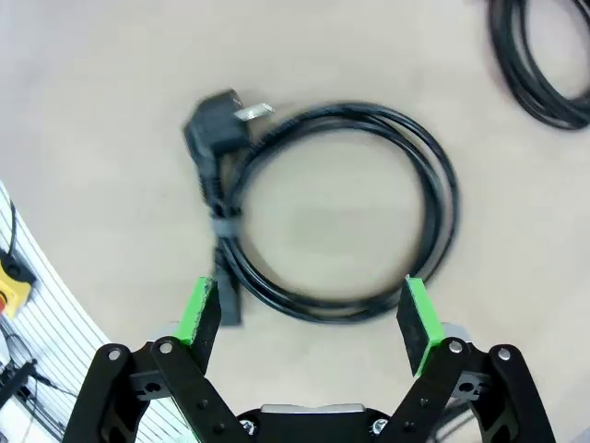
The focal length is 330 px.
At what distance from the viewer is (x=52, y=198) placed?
8.81 inches

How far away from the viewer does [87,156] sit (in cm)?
21.2

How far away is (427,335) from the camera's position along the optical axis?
104 millimetres

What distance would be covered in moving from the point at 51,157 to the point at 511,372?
31.0 cm

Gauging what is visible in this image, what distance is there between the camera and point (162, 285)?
242mm

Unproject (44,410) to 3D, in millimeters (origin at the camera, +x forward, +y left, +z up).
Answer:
(540, 598, -434)

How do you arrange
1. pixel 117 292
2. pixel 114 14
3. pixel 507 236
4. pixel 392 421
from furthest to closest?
pixel 117 292, pixel 507 236, pixel 114 14, pixel 392 421

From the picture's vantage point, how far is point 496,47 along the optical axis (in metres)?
0.173

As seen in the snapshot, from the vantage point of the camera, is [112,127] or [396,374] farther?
[396,374]

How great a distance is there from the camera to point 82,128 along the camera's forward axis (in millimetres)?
205

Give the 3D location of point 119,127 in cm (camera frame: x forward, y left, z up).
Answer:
(20.4, 12.4, 7.0)

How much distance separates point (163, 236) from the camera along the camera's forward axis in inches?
9.01

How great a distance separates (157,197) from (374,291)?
0.169m

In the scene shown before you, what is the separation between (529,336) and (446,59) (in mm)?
251

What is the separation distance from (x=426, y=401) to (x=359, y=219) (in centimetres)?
15.3

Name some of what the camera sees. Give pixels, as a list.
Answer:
- black power cord coil [449,208]

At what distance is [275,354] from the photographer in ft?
0.846

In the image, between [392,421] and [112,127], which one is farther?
[112,127]
